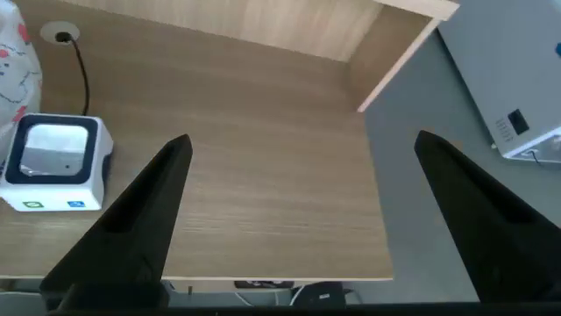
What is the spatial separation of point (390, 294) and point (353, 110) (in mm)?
1001

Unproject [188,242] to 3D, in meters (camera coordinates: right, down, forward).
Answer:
(-0.126, 0.123, 0.400)

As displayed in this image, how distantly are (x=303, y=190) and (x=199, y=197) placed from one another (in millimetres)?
175

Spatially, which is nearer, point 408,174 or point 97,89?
point 97,89

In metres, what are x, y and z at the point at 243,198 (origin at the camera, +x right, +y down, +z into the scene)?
(-0.056, 0.068, 0.454)

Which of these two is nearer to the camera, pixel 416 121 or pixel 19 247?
pixel 19 247

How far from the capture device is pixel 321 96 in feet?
2.00

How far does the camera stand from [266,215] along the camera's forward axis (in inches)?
17.75

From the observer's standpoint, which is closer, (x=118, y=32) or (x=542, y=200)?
(x=118, y=32)

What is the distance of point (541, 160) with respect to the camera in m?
2.01

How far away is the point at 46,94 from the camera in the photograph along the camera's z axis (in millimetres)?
443

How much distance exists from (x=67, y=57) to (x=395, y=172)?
1.53 metres

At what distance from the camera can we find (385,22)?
551mm

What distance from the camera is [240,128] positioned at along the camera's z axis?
51.6 cm

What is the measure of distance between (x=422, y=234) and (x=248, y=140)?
1295mm

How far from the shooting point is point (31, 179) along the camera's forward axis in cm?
32.9

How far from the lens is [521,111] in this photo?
1674mm

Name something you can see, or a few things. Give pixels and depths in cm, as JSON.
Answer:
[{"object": "scanner", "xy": [54, 162], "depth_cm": 34.8}]
